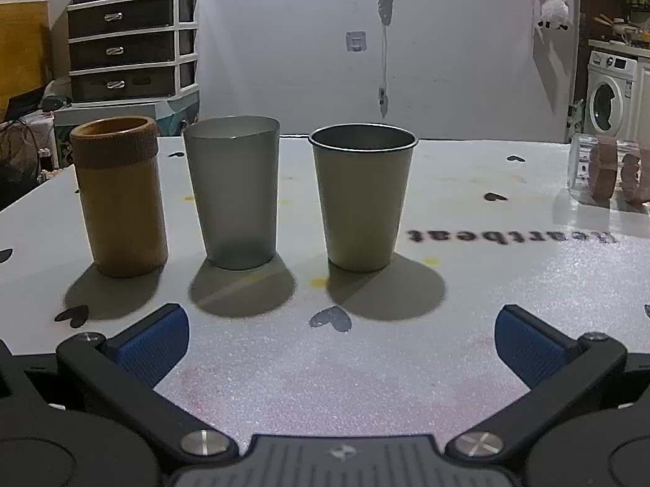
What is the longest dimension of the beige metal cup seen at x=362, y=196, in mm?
122 mm
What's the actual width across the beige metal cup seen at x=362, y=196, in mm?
65 mm
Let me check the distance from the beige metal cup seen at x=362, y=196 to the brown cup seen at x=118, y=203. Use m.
0.187 m
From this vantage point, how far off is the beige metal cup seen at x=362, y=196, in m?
0.339 m
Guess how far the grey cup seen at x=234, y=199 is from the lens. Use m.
0.344 m
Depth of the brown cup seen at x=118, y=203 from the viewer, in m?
0.328 m
